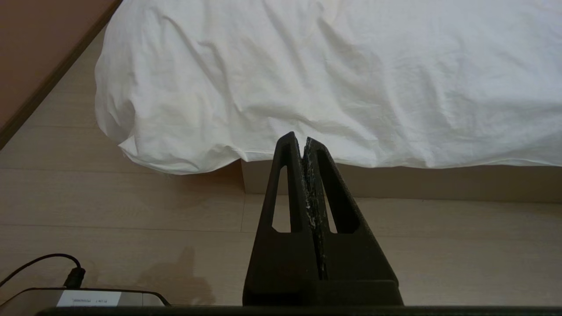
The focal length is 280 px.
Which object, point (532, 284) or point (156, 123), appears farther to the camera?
point (532, 284)

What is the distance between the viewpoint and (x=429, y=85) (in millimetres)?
428

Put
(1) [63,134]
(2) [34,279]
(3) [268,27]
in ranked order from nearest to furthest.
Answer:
(3) [268,27], (2) [34,279], (1) [63,134]

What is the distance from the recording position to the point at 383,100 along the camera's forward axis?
424 mm

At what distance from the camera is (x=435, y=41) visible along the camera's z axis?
419 mm

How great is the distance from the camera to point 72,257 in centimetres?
74.8

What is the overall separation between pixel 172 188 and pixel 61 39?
0.896m

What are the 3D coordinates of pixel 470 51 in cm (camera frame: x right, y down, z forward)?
(28.1, -16.1, 42.0)

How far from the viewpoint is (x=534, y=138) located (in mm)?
451

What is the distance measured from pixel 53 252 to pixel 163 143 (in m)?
0.610

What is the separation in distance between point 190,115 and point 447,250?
0.774 metres

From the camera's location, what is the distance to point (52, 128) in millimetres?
1051

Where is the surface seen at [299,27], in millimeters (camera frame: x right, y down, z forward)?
(26, -199, 427)

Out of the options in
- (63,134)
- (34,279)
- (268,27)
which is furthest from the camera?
(63,134)

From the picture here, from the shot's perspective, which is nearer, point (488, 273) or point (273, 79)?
point (273, 79)

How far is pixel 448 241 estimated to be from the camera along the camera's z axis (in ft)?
2.661

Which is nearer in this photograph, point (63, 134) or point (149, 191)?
point (149, 191)

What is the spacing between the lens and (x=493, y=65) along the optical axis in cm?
42.2

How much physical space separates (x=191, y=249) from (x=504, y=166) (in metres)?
0.871

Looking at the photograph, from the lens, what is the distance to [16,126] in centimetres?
102.2

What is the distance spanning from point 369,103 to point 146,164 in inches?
14.07

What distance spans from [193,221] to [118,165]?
35.6 cm

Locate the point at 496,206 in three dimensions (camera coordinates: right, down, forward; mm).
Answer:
(676, 146, 889)
